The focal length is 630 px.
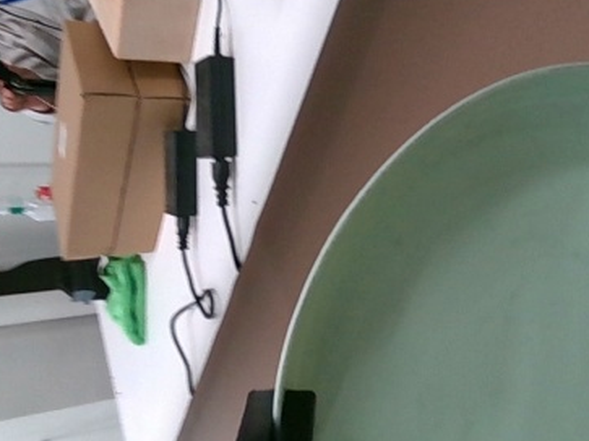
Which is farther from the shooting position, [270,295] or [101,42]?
[101,42]

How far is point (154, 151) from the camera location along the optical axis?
0.81 metres

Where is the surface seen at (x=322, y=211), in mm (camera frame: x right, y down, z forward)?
(22, -7, 497)

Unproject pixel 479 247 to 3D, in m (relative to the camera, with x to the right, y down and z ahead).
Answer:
(0.051, 0.007, 0.172)

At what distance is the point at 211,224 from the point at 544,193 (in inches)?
23.11

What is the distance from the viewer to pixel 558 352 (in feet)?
0.59

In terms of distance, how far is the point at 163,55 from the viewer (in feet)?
2.51

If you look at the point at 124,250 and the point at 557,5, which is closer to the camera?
the point at 557,5

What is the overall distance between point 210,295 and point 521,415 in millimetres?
593

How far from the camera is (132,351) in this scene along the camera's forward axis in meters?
1.10

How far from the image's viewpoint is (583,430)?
186 millimetres

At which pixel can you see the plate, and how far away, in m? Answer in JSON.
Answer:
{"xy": [555, 329], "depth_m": 0.180}

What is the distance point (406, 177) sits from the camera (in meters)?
0.15

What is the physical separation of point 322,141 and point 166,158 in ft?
1.14

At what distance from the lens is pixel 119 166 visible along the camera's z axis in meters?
0.81

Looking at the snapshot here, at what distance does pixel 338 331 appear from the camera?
0.16 meters

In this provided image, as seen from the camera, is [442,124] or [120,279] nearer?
[442,124]

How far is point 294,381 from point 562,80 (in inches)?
3.98
